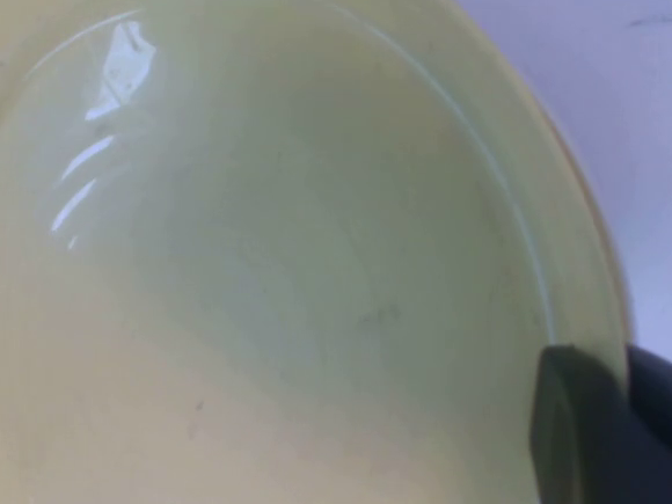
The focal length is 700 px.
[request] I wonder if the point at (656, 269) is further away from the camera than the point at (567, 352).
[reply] yes
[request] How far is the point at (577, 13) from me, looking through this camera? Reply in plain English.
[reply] The z-distance from the camera to the point at (577, 13) is 17.8cm.
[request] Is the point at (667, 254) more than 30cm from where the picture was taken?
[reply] no
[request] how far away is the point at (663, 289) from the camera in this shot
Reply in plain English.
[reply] The point at (663, 289) has a depth from the camera of 17.1cm.
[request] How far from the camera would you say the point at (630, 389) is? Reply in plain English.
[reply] The estimated depth of the point at (630, 389) from the camera is 9.7cm.
